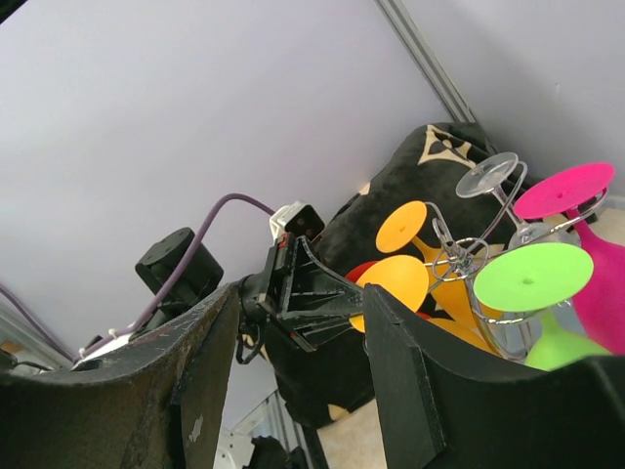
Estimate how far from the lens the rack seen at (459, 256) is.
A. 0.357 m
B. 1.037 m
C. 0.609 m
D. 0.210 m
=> A. 0.357 m
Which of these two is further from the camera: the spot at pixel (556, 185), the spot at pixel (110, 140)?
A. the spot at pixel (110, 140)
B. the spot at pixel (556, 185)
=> A. the spot at pixel (110, 140)
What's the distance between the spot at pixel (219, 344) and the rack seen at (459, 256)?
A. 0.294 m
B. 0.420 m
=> A. 0.294 m
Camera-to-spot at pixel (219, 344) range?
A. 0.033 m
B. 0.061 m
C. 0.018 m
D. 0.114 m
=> D. 0.114 m
